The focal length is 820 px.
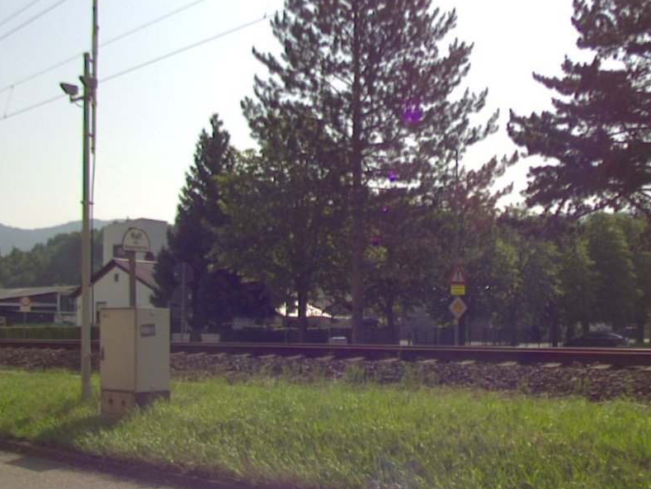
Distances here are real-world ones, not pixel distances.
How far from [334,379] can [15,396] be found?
4.71 m

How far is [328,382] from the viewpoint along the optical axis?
11.0 meters

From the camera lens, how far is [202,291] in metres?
46.0

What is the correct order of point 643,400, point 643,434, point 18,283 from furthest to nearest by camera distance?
point 18,283 > point 643,400 > point 643,434

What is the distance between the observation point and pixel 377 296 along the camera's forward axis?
140ft

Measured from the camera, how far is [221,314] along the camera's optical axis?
46773 millimetres

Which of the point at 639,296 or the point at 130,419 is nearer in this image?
the point at 130,419

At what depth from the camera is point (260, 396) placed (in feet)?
31.1

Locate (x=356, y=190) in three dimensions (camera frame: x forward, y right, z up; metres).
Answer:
(32.84, 1.27, 2.07)

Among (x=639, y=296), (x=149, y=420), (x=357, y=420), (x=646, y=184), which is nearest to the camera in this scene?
(x=357, y=420)

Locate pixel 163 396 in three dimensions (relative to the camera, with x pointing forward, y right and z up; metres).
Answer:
(10.00, -1.97, -1.80)

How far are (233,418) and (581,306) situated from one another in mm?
57611

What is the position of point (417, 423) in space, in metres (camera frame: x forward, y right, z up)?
(7.12, 0.81, -1.52)

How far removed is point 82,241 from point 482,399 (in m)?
6.12

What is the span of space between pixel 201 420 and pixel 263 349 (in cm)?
734

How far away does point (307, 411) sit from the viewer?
8.13 metres

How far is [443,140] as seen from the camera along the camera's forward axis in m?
31.9

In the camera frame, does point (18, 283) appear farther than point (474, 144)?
Yes

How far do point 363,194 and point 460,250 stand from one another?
178 inches

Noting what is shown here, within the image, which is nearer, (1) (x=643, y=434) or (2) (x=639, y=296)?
(1) (x=643, y=434)

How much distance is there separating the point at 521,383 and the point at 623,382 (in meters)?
1.15

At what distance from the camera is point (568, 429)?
623 centimetres

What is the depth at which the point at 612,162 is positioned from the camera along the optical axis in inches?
816
